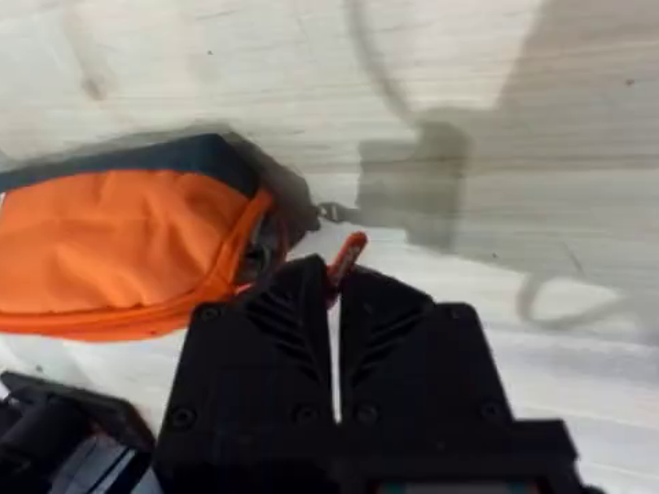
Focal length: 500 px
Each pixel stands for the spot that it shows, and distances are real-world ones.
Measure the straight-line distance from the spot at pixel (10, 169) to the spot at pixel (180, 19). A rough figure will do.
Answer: Roughly 19 centimeters.
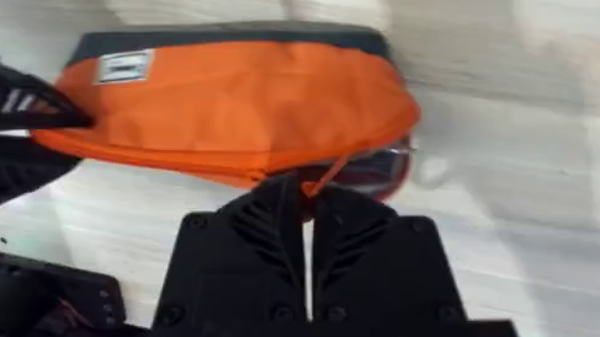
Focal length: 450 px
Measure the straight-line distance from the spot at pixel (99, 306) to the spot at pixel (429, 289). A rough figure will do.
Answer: Roughly 42 centimeters.
